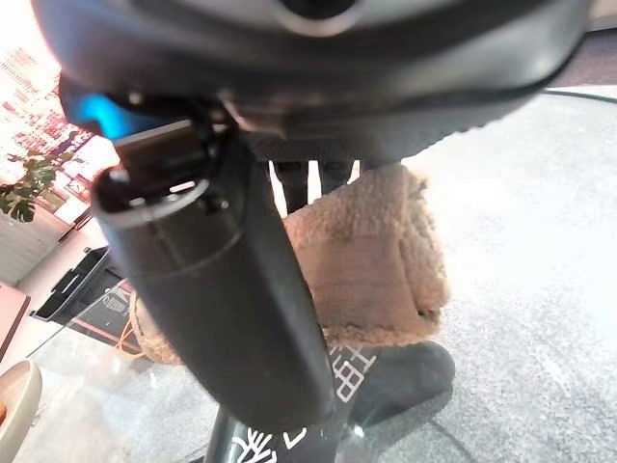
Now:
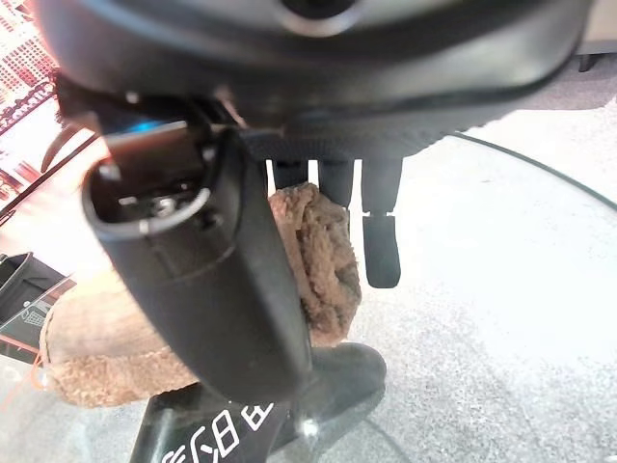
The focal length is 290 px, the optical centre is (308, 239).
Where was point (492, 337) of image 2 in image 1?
[582, 339]
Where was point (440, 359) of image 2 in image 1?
[518, 362]
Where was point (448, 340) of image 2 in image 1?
[528, 342]
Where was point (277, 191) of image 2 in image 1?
hidden
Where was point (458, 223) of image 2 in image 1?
[537, 213]
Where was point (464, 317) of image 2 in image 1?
[547, 317]
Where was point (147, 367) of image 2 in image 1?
hidden
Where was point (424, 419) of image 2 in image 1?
[499, 425]
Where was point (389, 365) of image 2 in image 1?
[458, 365]
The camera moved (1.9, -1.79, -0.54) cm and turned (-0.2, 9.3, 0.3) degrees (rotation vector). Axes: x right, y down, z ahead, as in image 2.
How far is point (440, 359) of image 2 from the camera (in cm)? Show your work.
Match in image 1: (518, 362)
Lens distortion: small
With the camera's turn undone = (518, 362) rotated by (0.2, -9.3, -0.3) degrees = (454, 348)
Parallax in x = 454 − 440 = 14 px
Pixels from centre = 454 − 308 = 146 px
Depth = (focal length × move right − pixels from centre × move ahead) ÷ parallax = (290 × 1.9 − 146 × (-0.54)) ÷ 14 = (551 − (-78.84)) ÷ 14 = 629.84 ÷ 14 = 45.0 cm
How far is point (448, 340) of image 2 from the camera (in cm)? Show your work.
Match in image 1: (528, 342)
Lens distortion: small
With the camera's turn undone = (528, 342) rotated by (0.2, -9.3, -0.3) degrees = (462, 330)
Parallax in x = 462 − 448 = 14 px
Pixels from centre = 462 − 308 = 154 px
Depth = (focal length × move right − pixels from centre × move ahead) ÷ parallax = (290 × 1.9 − 154 × (-0.54)) ÷ 14 = (551 − (-83.16)) ÷ 14 = 634.16 ÷ 14 = 45.3 cm
